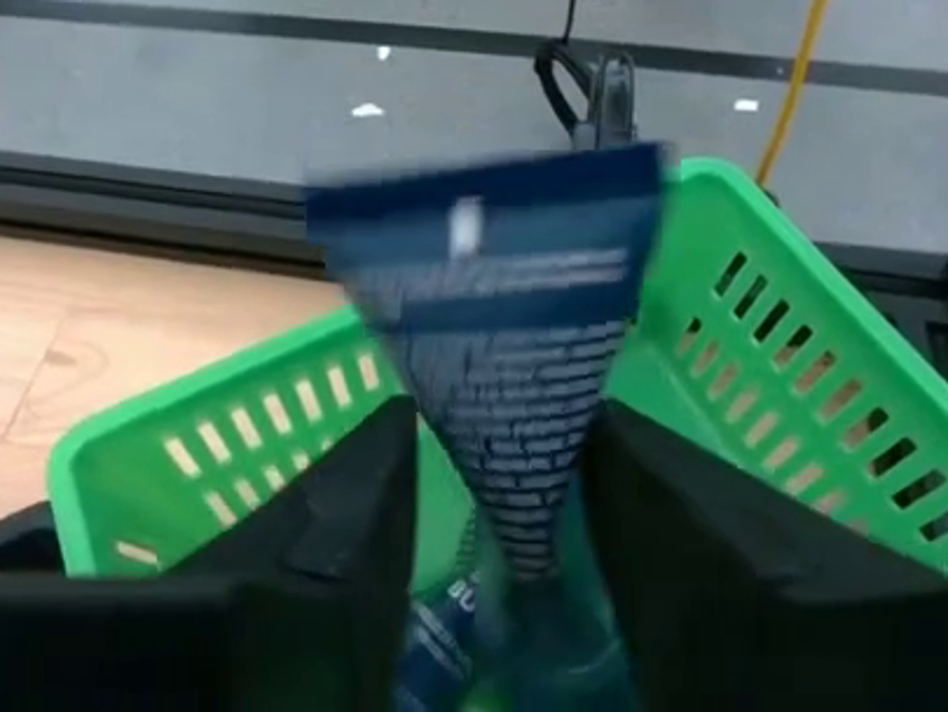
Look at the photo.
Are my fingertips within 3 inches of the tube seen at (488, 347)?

Yep

